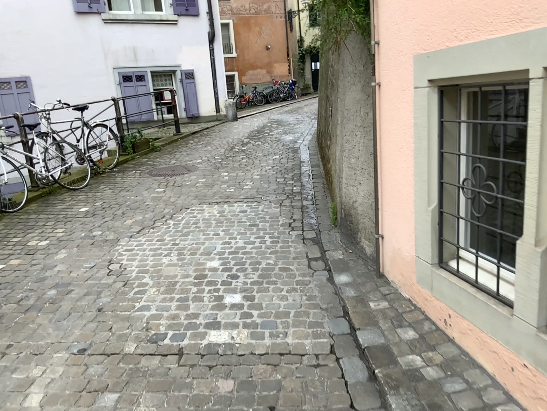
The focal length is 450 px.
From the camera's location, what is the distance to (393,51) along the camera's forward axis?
2492 millimetres

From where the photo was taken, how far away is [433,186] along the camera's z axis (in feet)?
7.43

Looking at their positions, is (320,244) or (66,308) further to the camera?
(320,244)

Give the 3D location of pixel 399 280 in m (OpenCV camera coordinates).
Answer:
(0.80, 0.46, 2.78)

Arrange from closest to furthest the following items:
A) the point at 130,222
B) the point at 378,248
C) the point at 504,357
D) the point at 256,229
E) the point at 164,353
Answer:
the point at 504,357, the point at 164,353, the point at 378,248, the point at 256,229, the point at 130,222

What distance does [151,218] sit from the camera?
464 cm

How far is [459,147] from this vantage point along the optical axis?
2.22m

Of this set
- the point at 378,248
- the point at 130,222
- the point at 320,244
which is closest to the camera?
the point at 378,248

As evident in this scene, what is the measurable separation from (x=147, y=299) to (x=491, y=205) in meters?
2.11

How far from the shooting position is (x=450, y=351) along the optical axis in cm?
218

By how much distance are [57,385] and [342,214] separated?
106 inches

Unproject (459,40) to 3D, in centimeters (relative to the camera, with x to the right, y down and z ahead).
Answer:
(81, -70, 193)

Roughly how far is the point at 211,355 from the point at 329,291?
920 mm

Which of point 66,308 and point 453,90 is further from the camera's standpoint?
point 66,308

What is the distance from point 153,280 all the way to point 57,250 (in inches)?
48.7

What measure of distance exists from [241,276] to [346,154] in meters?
1.34

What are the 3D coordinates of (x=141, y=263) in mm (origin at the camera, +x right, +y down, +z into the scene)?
(-994, 447, 3537)

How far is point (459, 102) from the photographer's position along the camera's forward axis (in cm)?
218

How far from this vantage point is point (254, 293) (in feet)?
9.73

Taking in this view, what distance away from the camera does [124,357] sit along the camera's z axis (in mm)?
2377

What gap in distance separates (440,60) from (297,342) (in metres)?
1.57

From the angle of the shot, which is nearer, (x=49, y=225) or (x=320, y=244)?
(x=320, y=244)

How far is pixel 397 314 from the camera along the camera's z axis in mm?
2549
